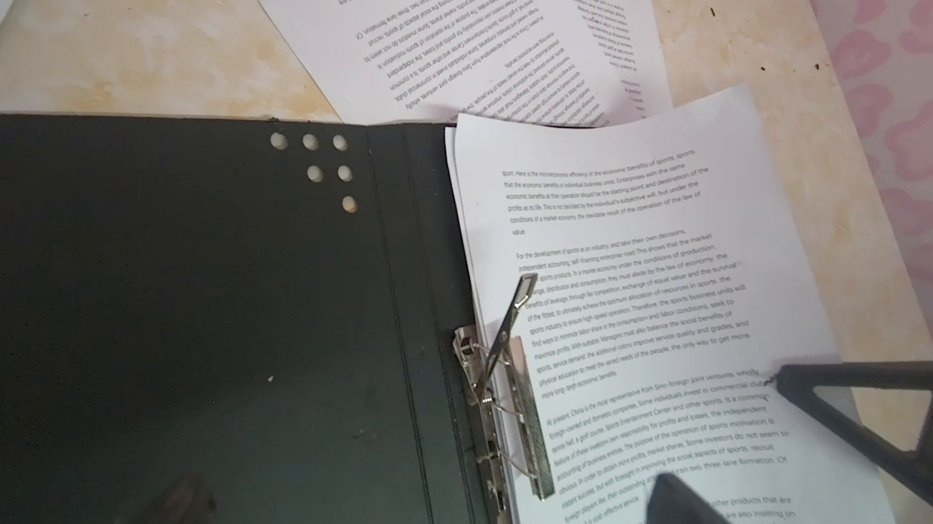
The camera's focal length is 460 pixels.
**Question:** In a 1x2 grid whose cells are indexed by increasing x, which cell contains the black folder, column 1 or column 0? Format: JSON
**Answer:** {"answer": "column 0"}

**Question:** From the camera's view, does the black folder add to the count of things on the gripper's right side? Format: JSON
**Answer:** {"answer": "no"}

